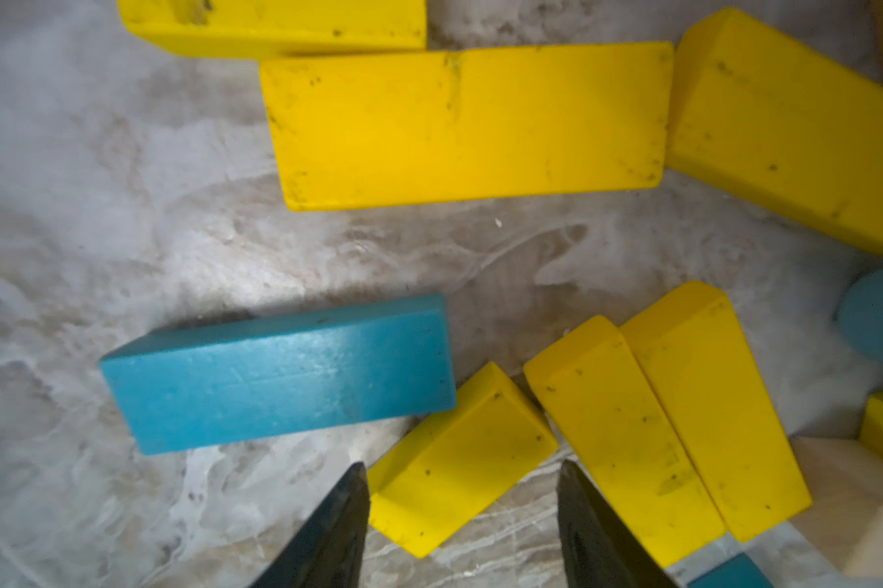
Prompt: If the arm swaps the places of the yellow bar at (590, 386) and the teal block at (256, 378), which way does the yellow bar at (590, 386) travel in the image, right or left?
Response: left

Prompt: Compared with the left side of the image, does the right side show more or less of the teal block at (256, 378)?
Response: less

